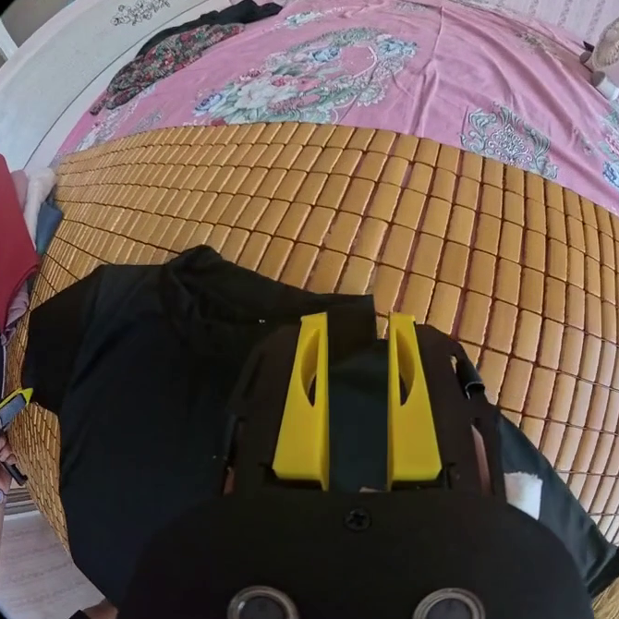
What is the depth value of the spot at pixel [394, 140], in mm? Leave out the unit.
228
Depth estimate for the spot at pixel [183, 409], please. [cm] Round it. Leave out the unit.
21
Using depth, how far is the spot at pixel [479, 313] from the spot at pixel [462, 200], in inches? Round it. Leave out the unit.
4
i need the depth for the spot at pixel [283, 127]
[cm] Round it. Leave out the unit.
27
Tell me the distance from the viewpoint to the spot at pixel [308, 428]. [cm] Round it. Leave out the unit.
7
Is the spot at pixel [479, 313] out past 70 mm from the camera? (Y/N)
Y
